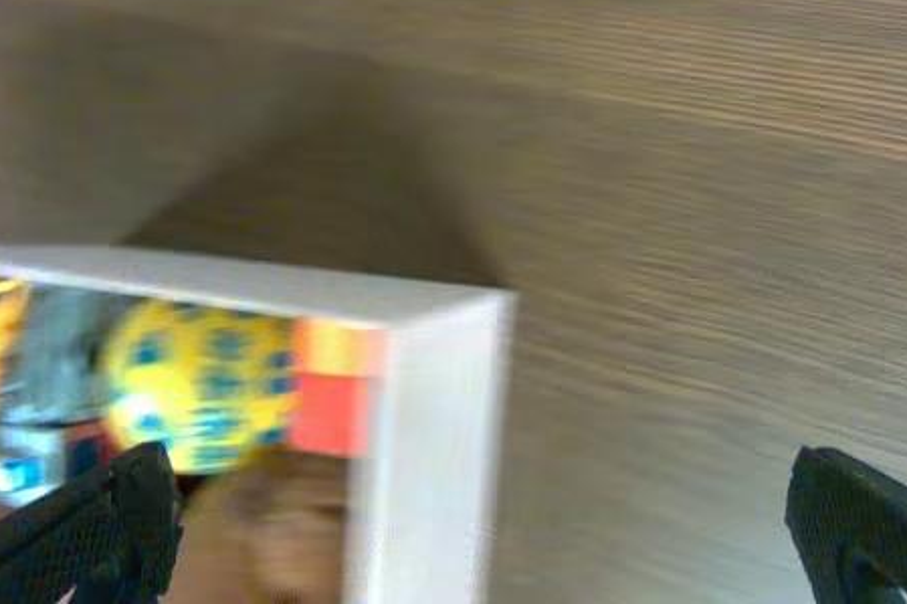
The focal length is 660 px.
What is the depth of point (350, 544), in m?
0.185
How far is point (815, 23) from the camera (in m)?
0.213
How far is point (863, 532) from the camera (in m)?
0.078
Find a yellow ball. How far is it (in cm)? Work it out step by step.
Pixel: (198, 370)
Opposite edges: (104, 376), (292, 404)
Size in pixels = √((292 - 104)² + (404 - 376)²) = 190 px
Physical size ≈ 5.9 cm
Distance = focal length · physical size / size in pixels = 660 · 5.9 / 190 = 20.5 cm
